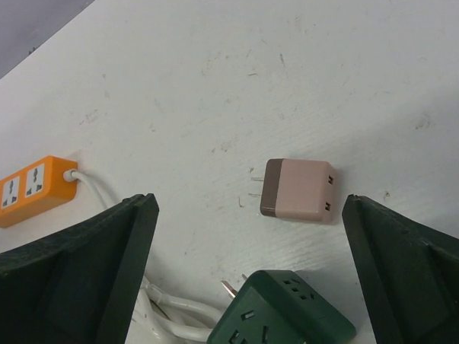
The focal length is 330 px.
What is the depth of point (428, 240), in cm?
8.9
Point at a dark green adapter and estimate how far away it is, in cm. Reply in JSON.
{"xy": [277, 313], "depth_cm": 17.1}
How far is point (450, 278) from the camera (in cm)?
7.2
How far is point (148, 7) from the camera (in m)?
0.42
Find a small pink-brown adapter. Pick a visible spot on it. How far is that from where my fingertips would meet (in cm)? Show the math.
Where the fingertips would meet: pixel (248, 201), depth ≈ 14.9 cm
Small pink-brown adapter: pixel (297, 195), depth ≈ 21.8 cm
Ahead = object depth − fingertip depth = 21.8 − 14.9 = 6.9 cm
Right of the fingertips ≈ 3.0 cm
Down from the fingertips ≈ 0.5 cm
Total distance = √(ahead² + right² + down²) = √(6.9² + 3.0² + 0.5²) = 7.5 cm
